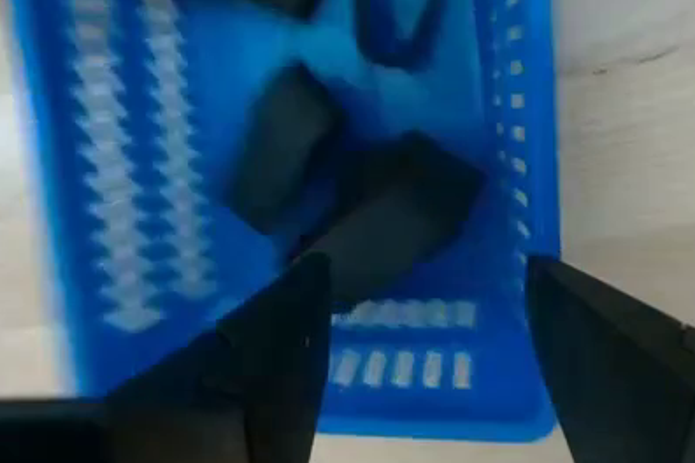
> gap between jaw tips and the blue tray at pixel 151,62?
~11.6 cm
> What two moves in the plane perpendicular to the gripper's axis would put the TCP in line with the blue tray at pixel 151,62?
left by 8.0 cm / up by 2.9 cm
